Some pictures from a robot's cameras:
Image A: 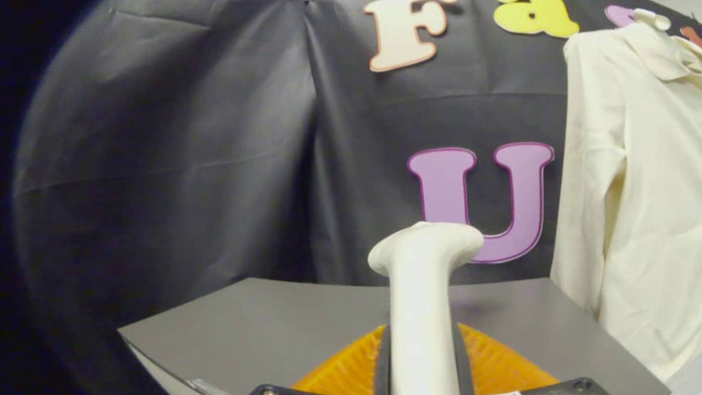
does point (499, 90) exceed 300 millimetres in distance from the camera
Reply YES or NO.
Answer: YES
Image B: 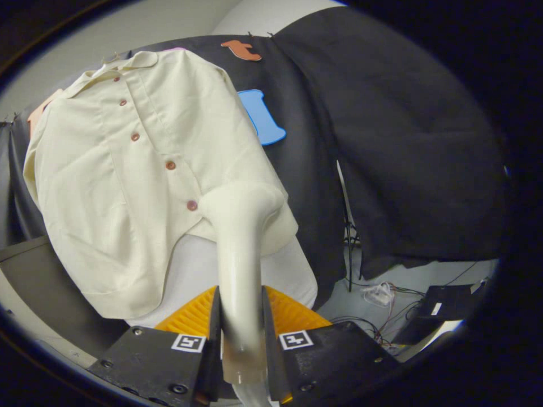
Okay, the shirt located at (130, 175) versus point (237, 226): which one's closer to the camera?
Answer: point (237, 226)
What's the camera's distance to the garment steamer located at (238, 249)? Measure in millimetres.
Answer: 136 millimetres
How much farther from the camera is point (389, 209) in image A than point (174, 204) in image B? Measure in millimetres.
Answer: 417 millimetres
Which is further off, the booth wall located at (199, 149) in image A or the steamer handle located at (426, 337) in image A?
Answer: the booth wall
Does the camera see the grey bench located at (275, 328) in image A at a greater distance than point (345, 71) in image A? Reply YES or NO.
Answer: NO
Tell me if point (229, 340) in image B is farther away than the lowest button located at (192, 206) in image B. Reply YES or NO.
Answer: NO
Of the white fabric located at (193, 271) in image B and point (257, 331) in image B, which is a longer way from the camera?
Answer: the white fabric located at (193, 271) in image B
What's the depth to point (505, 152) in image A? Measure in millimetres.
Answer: 495 millimetres
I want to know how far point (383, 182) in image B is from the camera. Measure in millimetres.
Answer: 830 millimetres
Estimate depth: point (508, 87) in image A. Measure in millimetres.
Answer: 503 millimetres
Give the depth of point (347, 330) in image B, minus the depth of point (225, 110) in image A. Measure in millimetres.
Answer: -439 millimetres
